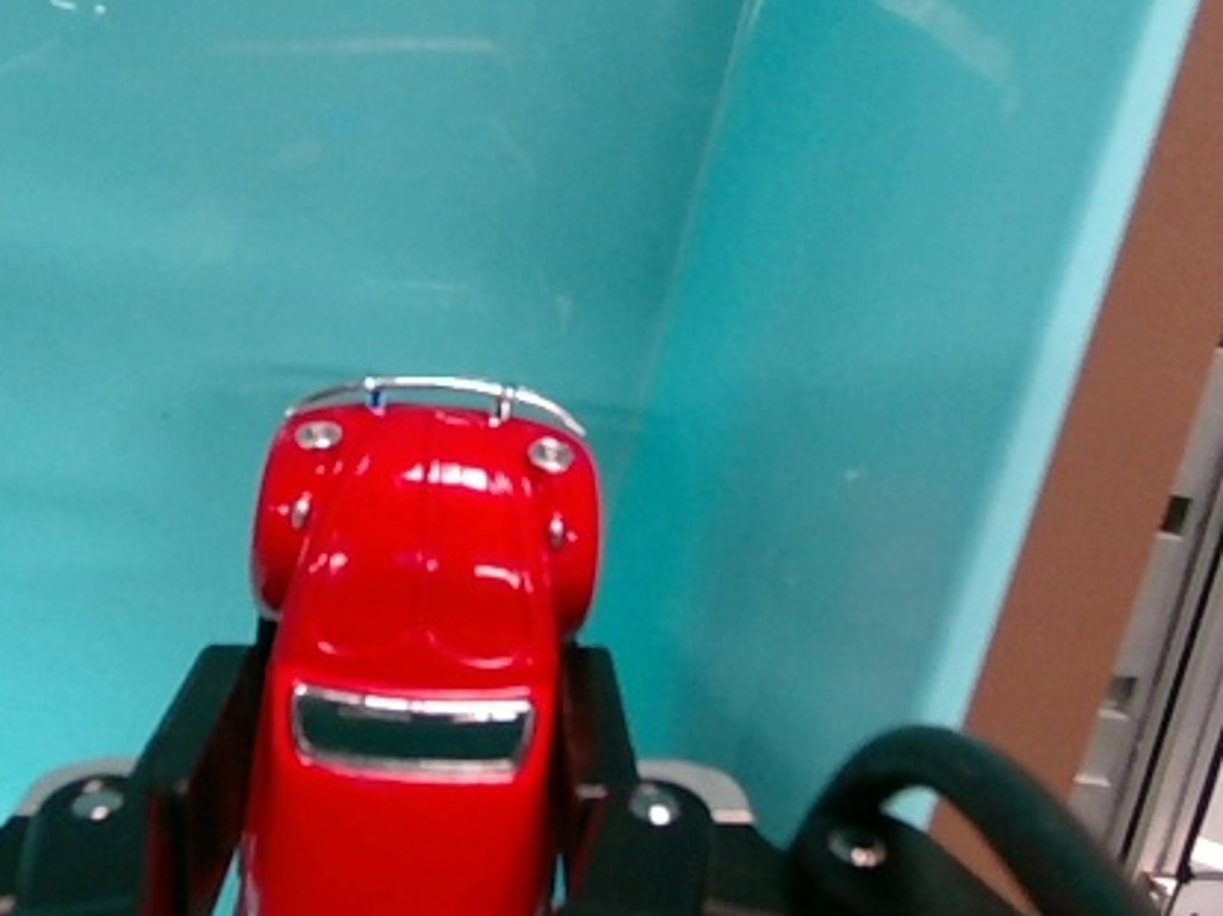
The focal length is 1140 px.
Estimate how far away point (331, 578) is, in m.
0.133
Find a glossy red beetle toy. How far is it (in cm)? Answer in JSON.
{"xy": [428, 522], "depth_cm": 13.8}
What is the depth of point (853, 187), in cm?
16.0
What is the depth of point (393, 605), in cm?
13.1
